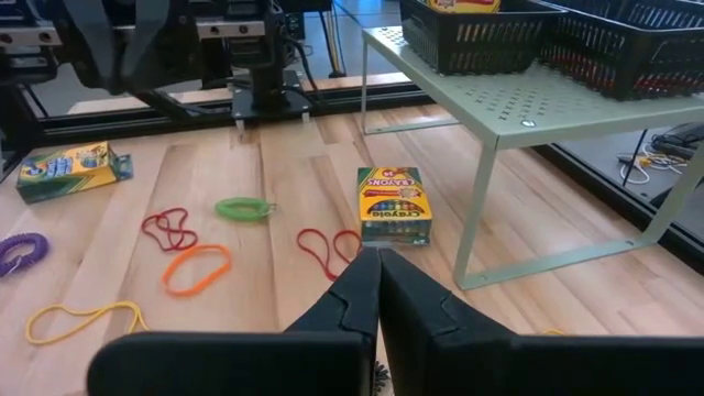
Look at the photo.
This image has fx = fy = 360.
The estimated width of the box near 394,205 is 7.2 cm.
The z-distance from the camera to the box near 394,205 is 37.7 cm.
